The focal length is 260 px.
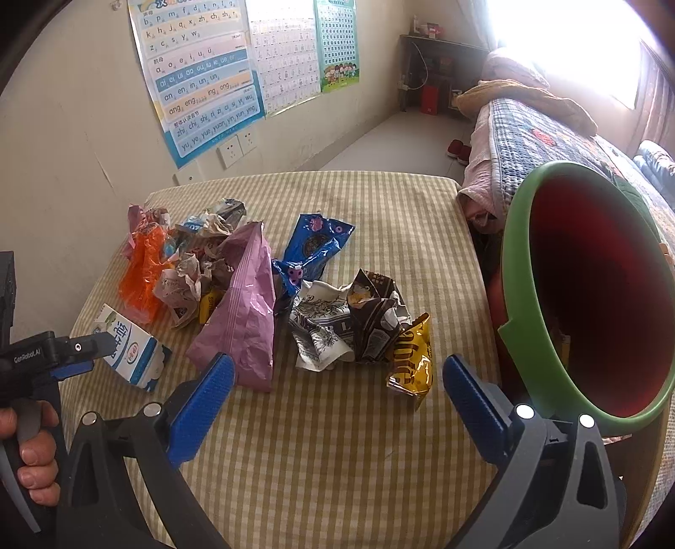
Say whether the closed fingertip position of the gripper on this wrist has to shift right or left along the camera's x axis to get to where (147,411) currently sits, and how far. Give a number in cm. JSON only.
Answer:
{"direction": "left", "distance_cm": 6.2}

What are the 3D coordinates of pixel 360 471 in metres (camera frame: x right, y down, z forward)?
(0.016, 0.135, 0.152)

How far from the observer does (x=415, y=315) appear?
0.23 m

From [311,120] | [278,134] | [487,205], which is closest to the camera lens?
[487,205]

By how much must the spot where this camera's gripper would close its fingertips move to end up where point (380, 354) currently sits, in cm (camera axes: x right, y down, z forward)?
(3.1, 1.6, 6.0)

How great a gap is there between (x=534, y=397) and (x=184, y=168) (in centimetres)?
87.4

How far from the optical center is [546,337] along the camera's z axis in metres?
0.12

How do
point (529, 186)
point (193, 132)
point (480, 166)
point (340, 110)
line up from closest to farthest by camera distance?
1. point (529, 186)
2. point (480, 166)
3. point (193, 132)
4. point (340, 110)

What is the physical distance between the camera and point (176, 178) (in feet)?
1.99

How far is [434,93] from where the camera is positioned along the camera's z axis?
1621 mm

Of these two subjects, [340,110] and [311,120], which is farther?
[340,110]

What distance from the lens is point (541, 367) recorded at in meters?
0.12

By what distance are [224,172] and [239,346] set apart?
79.4 cm

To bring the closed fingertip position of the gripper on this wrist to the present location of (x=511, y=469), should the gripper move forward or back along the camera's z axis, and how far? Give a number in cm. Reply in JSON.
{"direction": "back", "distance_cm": 8.9}

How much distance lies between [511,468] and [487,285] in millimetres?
248

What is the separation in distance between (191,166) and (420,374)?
806mm

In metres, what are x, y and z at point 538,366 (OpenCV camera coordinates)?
(0.125, 0.051, 0.120)

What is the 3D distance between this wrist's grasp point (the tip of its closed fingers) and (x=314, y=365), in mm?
46

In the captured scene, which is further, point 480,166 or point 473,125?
point 473,125

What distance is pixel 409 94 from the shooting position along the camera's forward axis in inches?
68.69

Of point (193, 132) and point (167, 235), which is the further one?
point (193, 132)

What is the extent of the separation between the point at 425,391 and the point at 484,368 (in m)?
0.08

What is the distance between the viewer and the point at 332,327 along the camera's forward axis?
7.41 inches

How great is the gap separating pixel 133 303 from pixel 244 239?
16.8 centimetres

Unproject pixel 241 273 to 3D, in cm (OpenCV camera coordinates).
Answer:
(-6.8, -0.8, 17.3)

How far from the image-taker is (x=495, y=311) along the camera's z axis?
217mm

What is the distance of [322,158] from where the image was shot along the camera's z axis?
122.2cm
